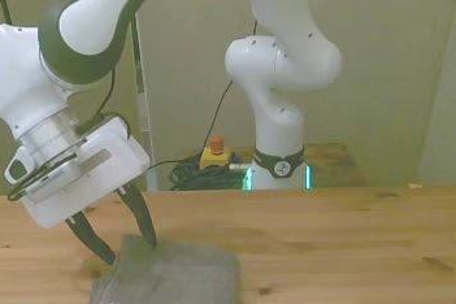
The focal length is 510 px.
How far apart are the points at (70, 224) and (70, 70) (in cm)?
23.3
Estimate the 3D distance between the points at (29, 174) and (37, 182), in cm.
1.5
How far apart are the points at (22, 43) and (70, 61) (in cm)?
11.5
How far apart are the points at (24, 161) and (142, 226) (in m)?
0.181
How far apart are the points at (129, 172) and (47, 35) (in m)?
0.190
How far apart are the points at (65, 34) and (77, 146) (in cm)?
15.0
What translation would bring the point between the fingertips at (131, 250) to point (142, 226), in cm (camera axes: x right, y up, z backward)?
2.0, 3.4, 3.5
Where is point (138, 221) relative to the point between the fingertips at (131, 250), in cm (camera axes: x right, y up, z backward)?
1.4, 4.2, 3.7
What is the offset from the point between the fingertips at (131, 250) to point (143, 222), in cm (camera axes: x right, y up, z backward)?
2.2, 4.0, 3.9
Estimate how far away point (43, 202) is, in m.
0.735
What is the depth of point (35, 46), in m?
0.678
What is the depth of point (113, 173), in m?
0.687
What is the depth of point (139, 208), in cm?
71.2
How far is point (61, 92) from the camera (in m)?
0.691
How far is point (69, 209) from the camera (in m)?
0.730
